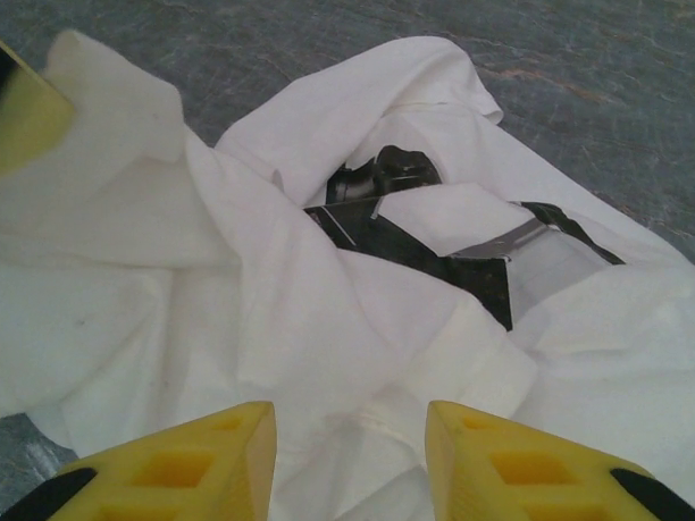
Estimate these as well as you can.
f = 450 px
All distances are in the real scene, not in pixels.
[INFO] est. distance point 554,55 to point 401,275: 29.2 centimeters
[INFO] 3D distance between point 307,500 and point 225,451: 13.7 centimeters
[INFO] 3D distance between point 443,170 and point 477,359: 12.1 centimeters
